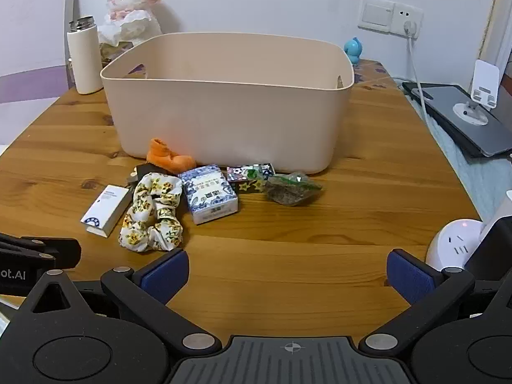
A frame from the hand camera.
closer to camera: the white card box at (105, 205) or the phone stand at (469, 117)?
The white card box

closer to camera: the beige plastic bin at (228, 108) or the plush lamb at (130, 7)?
The beige plastic bin

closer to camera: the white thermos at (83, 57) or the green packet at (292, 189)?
The green packet

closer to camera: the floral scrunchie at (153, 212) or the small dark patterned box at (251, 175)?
The floral scrunchie

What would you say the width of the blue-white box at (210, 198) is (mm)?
47 millimeters

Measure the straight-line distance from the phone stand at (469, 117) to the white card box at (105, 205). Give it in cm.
75.0 centimeters

